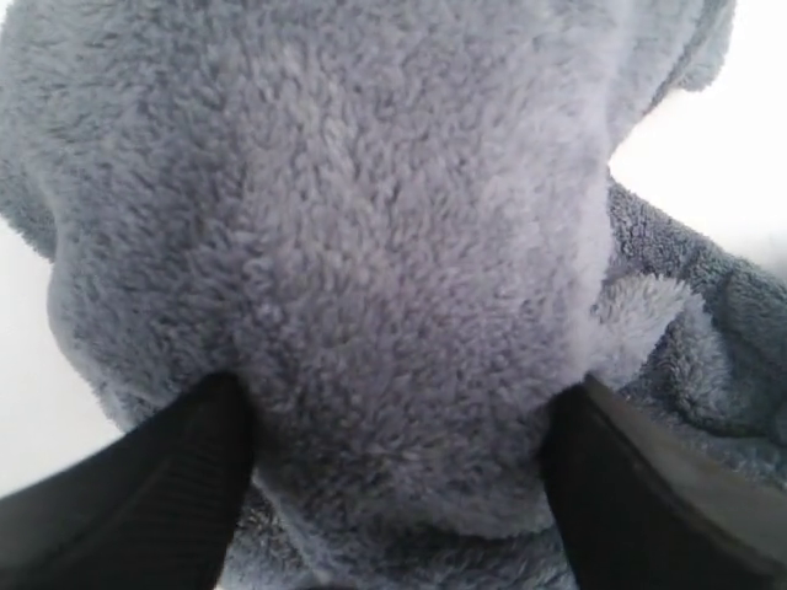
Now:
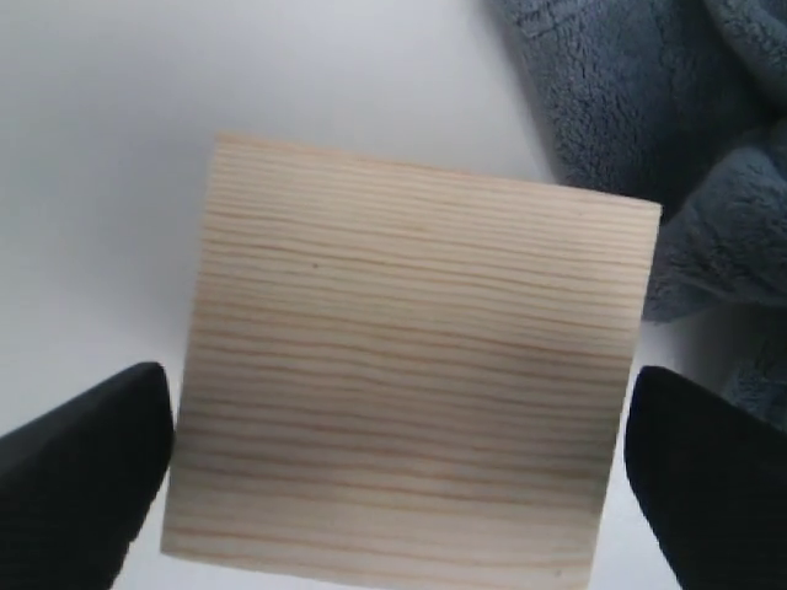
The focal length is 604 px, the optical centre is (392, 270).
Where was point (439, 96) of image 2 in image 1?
out of view
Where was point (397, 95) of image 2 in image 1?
out of view
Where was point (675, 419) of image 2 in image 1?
on the gripper
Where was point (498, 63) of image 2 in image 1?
out of view
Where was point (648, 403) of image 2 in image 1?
on the gripper
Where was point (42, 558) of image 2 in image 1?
on the gripper
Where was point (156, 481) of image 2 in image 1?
on the gripper
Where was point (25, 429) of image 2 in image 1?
on the gripper
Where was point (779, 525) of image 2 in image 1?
on the gripper
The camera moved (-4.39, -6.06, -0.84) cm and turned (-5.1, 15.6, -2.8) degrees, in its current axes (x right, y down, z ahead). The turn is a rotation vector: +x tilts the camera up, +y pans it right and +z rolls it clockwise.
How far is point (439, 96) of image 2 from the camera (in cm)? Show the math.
Same point in image 1: out of view, so can't triangulate
Depth ≈ 18.1 cm
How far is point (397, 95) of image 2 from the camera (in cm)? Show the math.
Same point in image 1: out of view, so can't triangulate
Depth ≈ 18.1 cm
